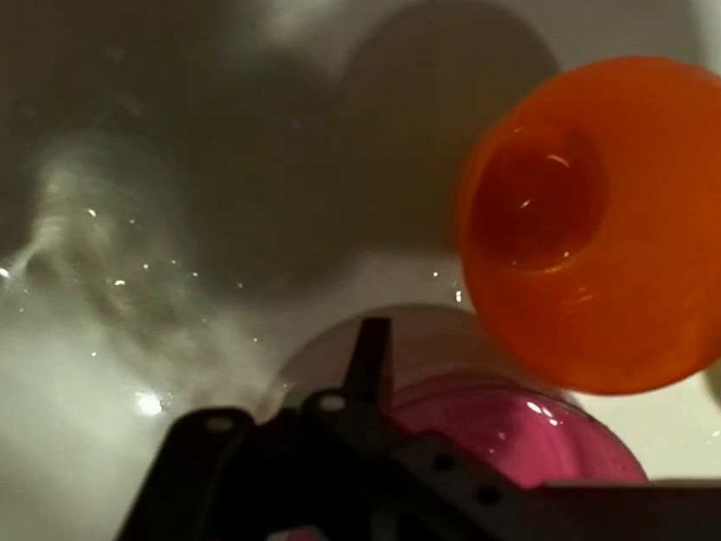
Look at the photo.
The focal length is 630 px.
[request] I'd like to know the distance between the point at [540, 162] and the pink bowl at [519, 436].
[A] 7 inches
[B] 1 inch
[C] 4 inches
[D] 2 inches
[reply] C
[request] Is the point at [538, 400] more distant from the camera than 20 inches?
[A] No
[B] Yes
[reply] A
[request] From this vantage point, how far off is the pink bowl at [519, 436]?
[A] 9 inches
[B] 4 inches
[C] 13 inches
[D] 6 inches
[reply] A
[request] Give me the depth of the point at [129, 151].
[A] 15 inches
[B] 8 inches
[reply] B
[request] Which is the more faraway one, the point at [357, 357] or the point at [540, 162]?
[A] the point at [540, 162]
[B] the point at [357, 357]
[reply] A
